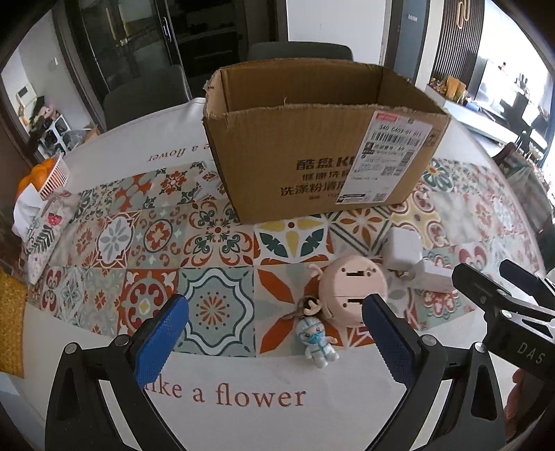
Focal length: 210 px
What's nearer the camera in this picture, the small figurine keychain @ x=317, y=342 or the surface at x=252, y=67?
the small figurine keychain @ x=317, y=342

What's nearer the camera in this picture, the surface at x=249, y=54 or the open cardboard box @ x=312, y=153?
the open cardboard box @ x=312, y=153

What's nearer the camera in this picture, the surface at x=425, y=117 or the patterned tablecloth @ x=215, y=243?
the surface at x=425, y=117

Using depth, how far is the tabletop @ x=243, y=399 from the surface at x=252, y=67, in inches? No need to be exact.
~15 inches

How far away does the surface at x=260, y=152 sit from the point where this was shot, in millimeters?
~165 millimeters

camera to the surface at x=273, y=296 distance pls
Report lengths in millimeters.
~219 millimeters

